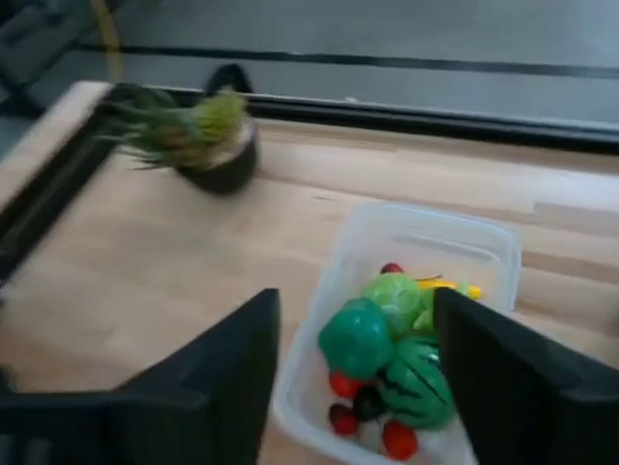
To grasp the green toy pepper at pixel [356, 344], the gripper must open about 2.0 in.
Relative to the camera, the green toy pepper at pixel [356, 344] sits at a depth of 10.6 in.
